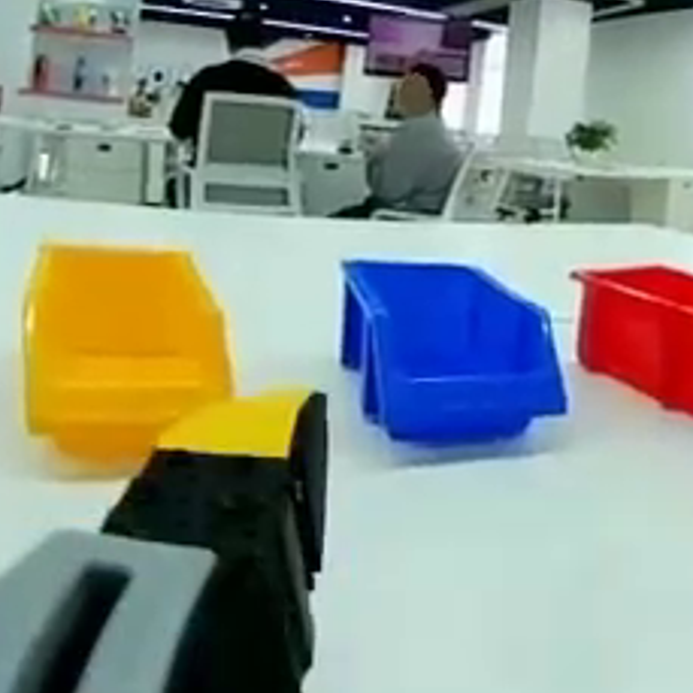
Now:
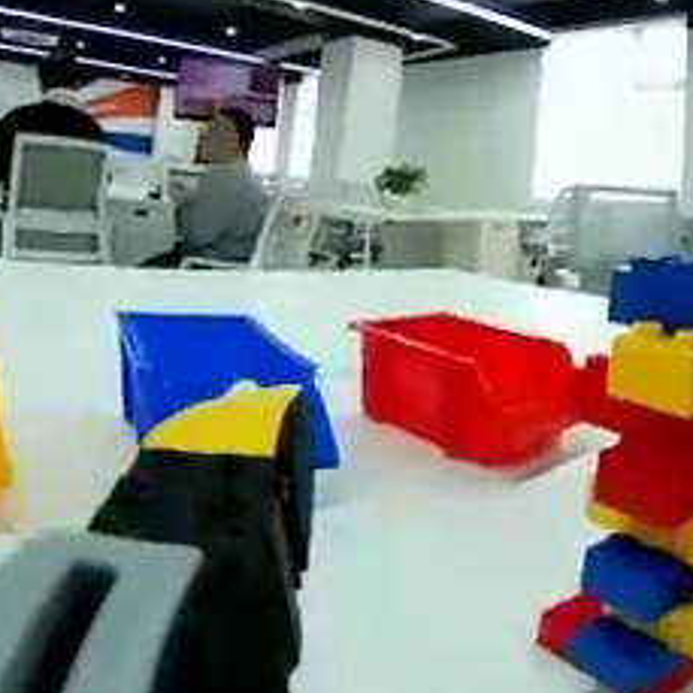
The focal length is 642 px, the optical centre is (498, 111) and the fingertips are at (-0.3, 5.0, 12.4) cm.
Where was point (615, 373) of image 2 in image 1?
out of view
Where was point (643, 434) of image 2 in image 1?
out of view
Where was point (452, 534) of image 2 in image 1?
[667, 483]
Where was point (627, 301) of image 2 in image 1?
out of view
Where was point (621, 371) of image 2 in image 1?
out of view
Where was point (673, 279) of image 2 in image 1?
out of view
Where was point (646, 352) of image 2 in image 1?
out of view
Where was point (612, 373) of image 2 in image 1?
out of view
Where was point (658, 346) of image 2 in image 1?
out of view
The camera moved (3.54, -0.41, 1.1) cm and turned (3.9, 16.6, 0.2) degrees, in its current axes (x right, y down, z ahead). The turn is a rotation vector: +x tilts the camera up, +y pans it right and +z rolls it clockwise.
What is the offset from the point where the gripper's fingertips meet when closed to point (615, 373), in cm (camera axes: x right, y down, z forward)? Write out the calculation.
In image 1: out of view, so can't triangulate
Estimated depth ~ 18.1 cm
Right of the camera ~ 3.6 cm
Down from the camera ~ 7.9 cm
Offset = (right, down, depth) - fingertips = (3.6, 7.9, 18.1) - (-0.3, 5.0, 12.4) = (3.9, 2.9, 5.7) cm
Between the fingers? no
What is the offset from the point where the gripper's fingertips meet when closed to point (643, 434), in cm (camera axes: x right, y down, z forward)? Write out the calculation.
In image 1: out of view, so can't triangulate
Estimated depth ~ 18.4 cm
Right of the camera ~ 4.7 cm
Down from the camera ~ 10.4 cm
Offset = (right, down, depth) - fingertips = (4.7, 10.4, 18.4) - (-0.3, 5.0, 12.4) = (5.0, 5.4, 6.0) cm
Between the fingers? no
